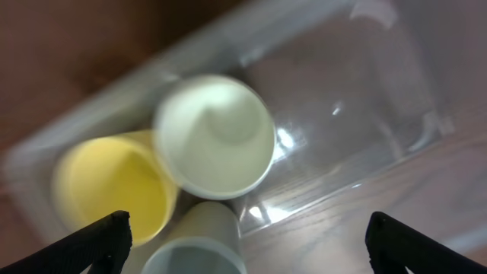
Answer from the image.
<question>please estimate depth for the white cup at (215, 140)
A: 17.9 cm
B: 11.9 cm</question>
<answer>A</answer>
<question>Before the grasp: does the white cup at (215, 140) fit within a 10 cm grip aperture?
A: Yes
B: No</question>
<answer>A</answer>
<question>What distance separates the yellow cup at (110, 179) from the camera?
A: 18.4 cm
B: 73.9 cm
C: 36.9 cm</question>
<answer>A</answer>
